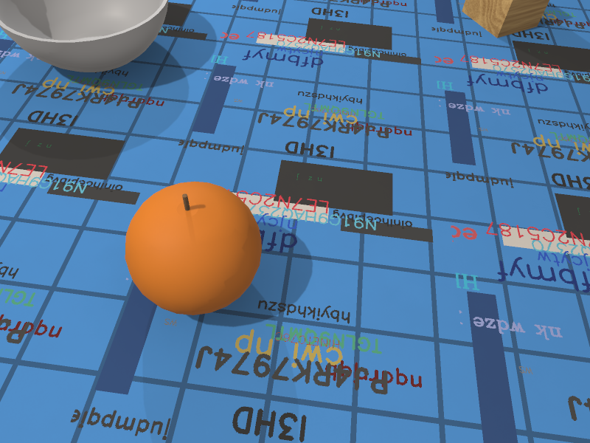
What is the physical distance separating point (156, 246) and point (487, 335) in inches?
7.66

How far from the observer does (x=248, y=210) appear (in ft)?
0.879

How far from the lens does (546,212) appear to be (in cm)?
34.6

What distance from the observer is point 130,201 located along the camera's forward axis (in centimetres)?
33.3

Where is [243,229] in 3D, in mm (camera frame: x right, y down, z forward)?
(-27, 4, 252)

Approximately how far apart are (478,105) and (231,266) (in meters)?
0.283

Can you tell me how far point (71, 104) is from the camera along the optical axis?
15.40 inches

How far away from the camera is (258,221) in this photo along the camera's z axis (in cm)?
32.8

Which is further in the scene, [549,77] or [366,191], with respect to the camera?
[549,77]

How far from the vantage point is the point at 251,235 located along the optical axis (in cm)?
25.7

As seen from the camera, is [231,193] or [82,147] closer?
[231,193]

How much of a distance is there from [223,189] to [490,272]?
0.585 feet

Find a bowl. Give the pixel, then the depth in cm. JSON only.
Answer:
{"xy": [83, 26], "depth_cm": 45.1}

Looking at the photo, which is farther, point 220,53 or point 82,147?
point 220,53

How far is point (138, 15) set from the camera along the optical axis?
450 mm

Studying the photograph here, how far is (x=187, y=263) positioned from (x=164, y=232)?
19mm

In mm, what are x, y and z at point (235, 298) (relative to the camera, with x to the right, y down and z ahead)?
(-32, 42, 264)

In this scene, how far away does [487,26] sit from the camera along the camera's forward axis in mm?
488
